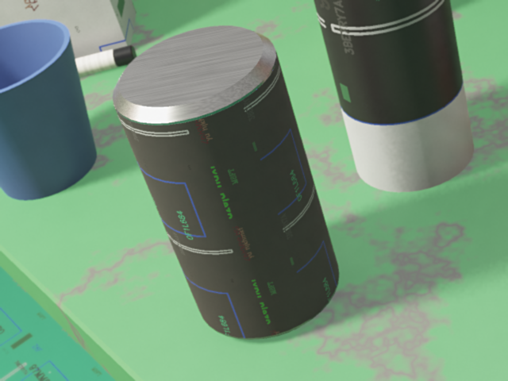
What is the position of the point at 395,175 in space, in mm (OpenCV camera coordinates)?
(68, -7, 475)

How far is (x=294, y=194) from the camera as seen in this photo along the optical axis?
39.2 cm

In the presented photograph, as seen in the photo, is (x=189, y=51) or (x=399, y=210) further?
(x=399, y=210)

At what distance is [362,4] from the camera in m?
0.421

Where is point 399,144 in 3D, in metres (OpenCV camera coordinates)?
(0.068, -0.022, 0.463)

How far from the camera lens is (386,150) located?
468mm

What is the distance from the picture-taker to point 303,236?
0.403 m

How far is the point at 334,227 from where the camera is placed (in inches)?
18.64

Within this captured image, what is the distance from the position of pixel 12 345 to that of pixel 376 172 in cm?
113.1

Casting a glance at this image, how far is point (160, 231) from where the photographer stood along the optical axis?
20.01 inches

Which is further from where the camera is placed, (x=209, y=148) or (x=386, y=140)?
(x=386, y=140)

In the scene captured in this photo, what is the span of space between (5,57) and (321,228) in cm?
25.9

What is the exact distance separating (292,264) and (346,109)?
10.0cm

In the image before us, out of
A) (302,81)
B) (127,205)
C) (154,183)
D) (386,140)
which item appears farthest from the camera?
(302,81)

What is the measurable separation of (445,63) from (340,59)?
4.7 centimetres

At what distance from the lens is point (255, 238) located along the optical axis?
0.389m

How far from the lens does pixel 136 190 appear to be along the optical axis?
545 millimetres

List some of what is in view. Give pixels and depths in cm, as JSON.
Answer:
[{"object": "cup", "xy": [41, 112], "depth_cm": 52.7}]
